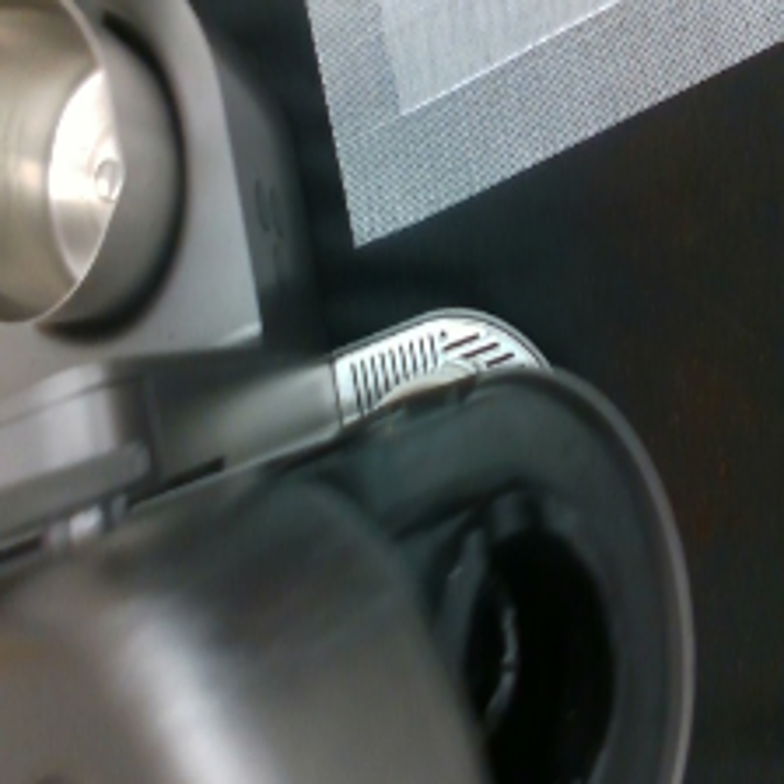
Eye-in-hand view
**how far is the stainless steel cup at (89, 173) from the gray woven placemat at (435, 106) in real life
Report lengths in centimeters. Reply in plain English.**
Straight-line distance, the gray woven placemat at (435, 106) to the stainless steel cup at (89, 173): 18.8 cm.

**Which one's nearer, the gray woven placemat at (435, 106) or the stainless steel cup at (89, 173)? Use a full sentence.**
Comparing the gray woven placemat at (435, 106) with the stainless steel cup at (89, 173), the nearer to the camera is the stainless steel cup.

